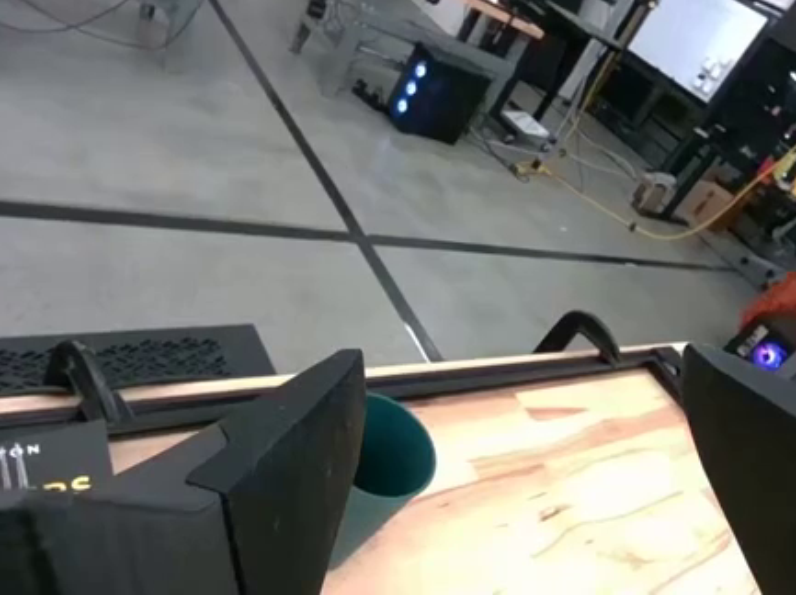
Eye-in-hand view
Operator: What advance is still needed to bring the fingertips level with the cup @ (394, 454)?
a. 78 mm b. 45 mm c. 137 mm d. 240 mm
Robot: d. 240 mm
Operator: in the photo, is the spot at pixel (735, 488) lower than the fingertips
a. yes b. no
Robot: a. yes
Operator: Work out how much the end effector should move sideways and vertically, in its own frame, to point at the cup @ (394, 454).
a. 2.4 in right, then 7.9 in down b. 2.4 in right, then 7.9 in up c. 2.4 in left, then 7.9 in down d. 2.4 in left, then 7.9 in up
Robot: c. 2.4 in left, then 7.9 in down
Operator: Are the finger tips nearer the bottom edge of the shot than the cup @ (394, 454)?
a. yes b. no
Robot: b. no
